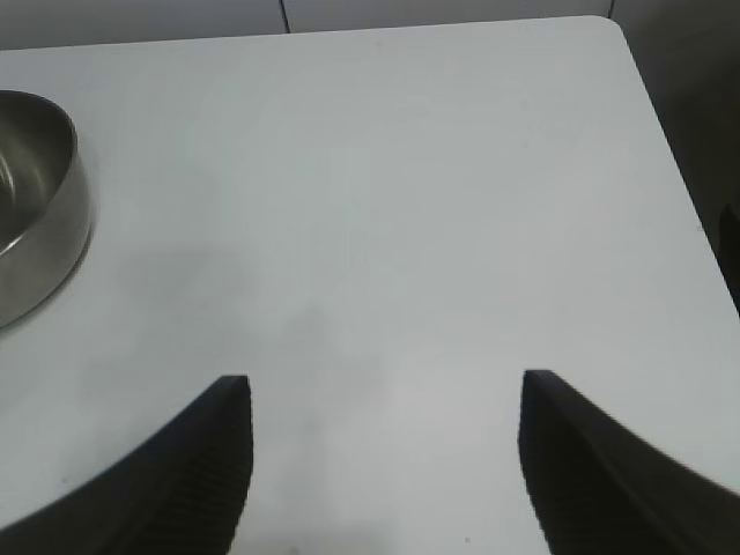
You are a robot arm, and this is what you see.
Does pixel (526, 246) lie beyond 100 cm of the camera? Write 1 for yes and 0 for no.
0
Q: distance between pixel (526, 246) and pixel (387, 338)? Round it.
Roughly 13 cm
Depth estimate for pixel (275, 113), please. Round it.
Roughly 56 cm
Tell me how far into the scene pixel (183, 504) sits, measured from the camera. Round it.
Roughly 8 cm
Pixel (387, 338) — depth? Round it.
Roughly 40 cm
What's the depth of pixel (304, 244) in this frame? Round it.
Roughly 46 cm
